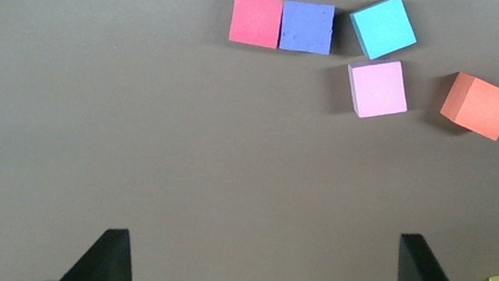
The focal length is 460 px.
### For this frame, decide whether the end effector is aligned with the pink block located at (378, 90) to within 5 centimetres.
nope

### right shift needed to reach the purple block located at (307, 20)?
yep

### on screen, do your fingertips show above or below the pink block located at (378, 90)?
below

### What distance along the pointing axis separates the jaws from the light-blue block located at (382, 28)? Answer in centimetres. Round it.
39

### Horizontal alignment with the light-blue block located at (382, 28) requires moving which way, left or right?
right

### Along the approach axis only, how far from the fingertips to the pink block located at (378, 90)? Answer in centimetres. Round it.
40

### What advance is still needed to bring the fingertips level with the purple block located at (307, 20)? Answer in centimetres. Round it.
40

